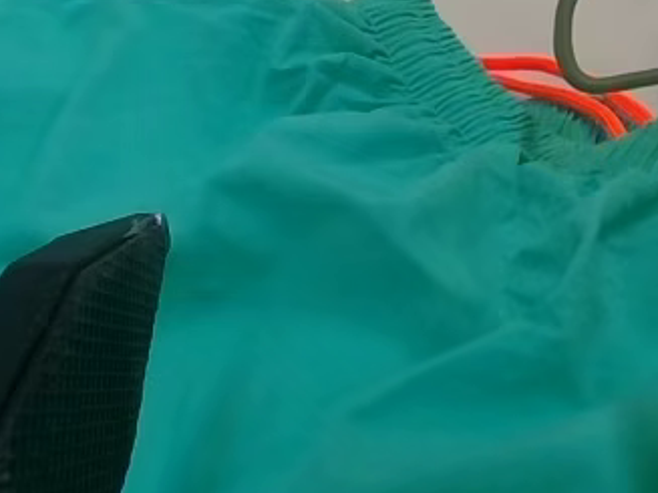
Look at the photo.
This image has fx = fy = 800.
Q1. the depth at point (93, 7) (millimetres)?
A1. 264 mm.

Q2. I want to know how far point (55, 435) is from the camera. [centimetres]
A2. 7.1 cm.

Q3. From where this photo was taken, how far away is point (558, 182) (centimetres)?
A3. 17.9 cm.

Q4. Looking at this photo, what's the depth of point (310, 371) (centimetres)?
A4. 15.2 cm.

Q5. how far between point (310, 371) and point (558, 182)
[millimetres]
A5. 73 mm.

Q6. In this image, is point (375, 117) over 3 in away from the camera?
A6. Yes.

